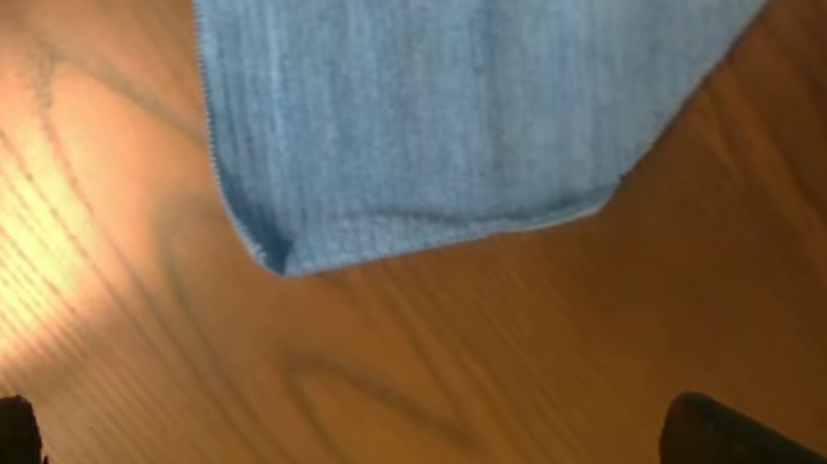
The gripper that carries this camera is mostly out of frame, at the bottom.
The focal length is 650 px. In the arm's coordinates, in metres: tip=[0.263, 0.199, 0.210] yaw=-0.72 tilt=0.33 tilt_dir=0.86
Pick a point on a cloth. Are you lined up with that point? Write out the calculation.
Cloth: at (472, 10)
Where the gripper would land: (345, 238)
Error right in the picture ≈ 0.058 m
Error up in the picture ≈ 0.107 m
Picture right, in the arm's axes = (cos(yaw), sin(yaw)) = (cos(-0.72), sin(-0.72)) = (0.752, -0.659)
Picture up, in the arm's axes = (-sin(yaw), cos(yaw)) = (0.659, 0.752)
Move = error right × picture right + error up × picture up = 0.058 × (0.752, -0.659) + 0.107 × (0.659, 0.752) = (0.114, 0.042) m
New position = tip + move = (0.263, 0.199) + (0.114, 0.042) = (0.377, 0.241) m
Distance to move = √(0.114² + 0.042²) = 0.121 m
Lined up (within 0.02 m)? 0.121 ≥ 0.02, so no
